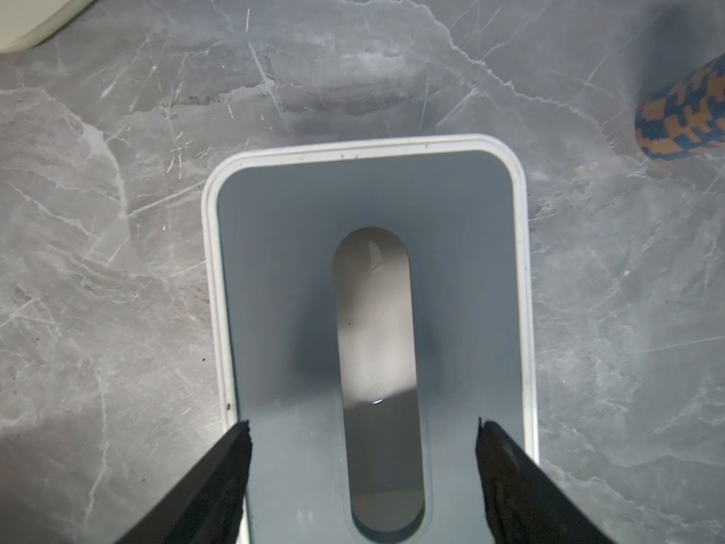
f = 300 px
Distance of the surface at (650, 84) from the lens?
about 0.176 m

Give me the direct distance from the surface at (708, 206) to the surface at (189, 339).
about 0.318 m

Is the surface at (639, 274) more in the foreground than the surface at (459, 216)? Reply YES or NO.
NO

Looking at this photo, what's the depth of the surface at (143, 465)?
about 0.183 m

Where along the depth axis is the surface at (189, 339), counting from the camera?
about 0.179 m

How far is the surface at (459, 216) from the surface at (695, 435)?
about 0.217 m

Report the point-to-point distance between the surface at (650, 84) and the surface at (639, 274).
about 0.105 m

